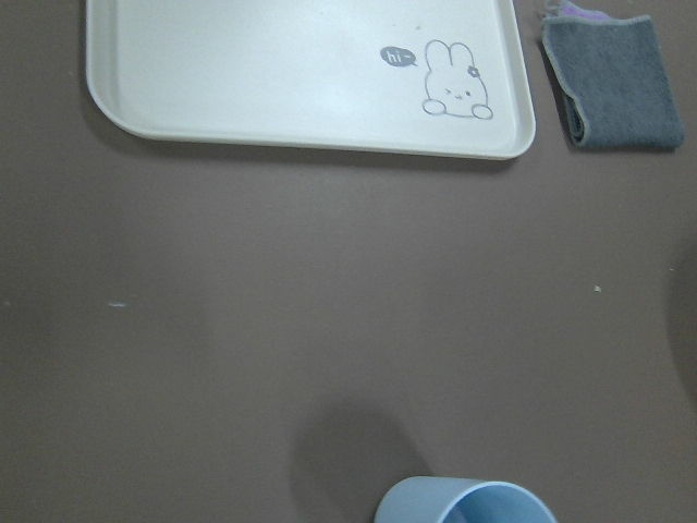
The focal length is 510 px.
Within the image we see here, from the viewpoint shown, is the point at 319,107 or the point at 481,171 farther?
the point at 481,171

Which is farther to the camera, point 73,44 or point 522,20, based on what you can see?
point 522,20

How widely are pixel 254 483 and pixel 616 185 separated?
359 millimetres

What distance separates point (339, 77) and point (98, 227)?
0.186 metres

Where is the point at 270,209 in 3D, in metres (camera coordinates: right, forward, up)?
(-0.049, 0.317, 0.034)

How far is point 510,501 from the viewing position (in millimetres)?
253

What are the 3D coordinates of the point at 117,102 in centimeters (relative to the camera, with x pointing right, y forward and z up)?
(-13.6, 29.7, 9.5)

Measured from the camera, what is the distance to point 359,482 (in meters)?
0.297

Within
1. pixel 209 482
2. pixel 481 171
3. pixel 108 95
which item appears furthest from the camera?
pixel 481 171

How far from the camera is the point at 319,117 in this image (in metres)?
0.340

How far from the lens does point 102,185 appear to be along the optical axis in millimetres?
287

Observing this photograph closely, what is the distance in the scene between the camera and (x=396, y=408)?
0.315 meters

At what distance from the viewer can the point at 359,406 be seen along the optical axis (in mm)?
307

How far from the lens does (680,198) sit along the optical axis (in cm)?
43.9

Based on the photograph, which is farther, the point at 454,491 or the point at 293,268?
the point at 293,268

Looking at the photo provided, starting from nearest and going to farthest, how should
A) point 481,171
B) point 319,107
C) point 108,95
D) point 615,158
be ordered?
point 108,95, point 319,107, point 481,171, point 615,158

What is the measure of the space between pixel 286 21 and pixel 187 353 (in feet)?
0.761

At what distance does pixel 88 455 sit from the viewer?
0.257 metres

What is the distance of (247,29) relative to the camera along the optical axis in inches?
13.28

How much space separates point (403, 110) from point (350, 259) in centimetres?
12.0

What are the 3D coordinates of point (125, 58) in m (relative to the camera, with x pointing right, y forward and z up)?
(-0.135, 0.306, 0.125)

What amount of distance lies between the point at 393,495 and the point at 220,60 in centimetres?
28.7

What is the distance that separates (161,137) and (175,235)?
0.058 metres
